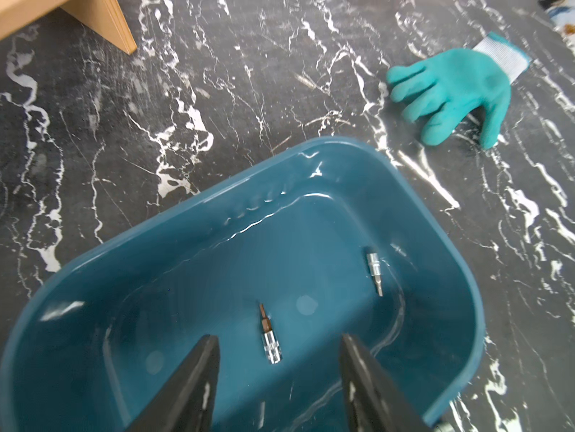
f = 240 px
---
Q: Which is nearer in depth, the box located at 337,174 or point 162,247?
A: Point 162,247
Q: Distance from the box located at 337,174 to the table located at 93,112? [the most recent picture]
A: ~23.5 centimetres
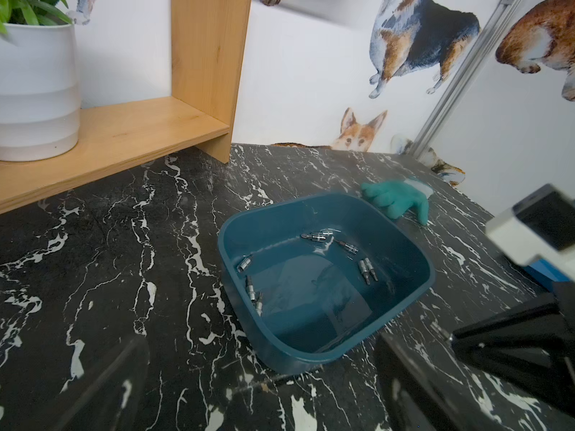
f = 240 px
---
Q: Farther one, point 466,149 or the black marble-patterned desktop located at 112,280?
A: Point 466,149
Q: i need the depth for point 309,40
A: ~50.5 centimetres
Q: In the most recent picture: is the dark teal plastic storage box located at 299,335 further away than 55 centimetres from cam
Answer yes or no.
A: No
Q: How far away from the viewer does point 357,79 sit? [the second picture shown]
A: ~60.8 centimetres
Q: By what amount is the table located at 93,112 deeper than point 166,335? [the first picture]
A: ~4.8 centimetres
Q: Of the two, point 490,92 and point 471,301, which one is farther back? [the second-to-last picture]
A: Point 490,92
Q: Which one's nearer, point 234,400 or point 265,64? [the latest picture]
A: Point 234,400
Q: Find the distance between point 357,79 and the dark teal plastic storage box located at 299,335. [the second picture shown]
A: ~57.9 centimetres
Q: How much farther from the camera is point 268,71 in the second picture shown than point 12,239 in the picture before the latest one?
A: 32.6 centimetres
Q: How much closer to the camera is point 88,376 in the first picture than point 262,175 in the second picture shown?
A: 32.9 centimetres
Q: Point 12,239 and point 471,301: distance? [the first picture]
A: ~33.3 centimetres
